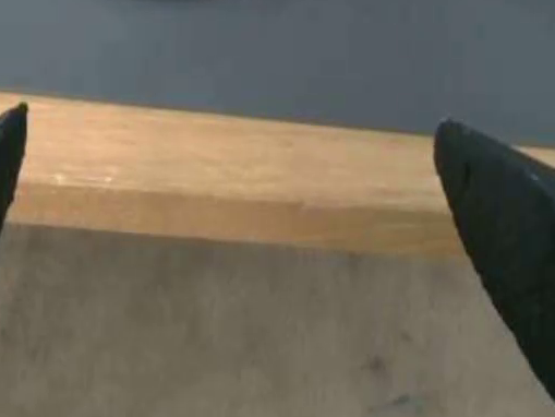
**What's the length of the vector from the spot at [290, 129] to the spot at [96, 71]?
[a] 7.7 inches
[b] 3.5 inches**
[b] 3.5 inches

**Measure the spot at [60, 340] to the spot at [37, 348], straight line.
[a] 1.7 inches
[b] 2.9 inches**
[a] 1.7 inches

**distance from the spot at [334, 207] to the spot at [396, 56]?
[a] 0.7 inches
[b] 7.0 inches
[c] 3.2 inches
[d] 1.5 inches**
[c] 3.2 inches

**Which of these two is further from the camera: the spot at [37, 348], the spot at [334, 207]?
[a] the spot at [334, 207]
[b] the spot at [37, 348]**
[b] the spot at [37, 348]

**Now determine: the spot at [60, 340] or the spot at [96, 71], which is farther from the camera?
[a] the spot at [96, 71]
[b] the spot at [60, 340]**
[b] the spot at [60, 340]

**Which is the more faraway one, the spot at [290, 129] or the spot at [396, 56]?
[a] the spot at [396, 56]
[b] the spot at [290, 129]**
[a] the spot at [396, 56]

